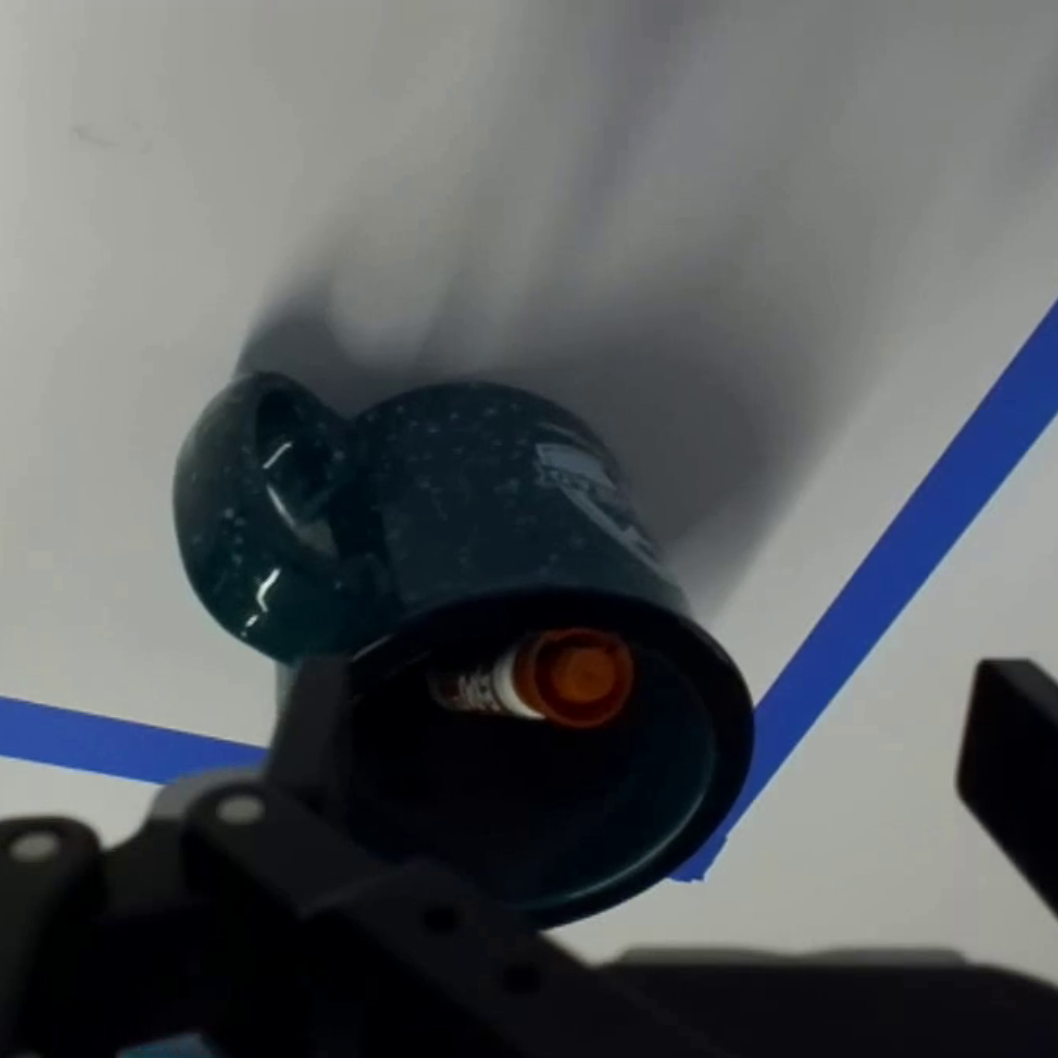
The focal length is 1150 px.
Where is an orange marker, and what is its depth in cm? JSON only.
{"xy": [563, 674], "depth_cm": 20.0}
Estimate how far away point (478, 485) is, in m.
0.238
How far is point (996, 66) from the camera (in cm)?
25.1
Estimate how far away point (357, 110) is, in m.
0.241
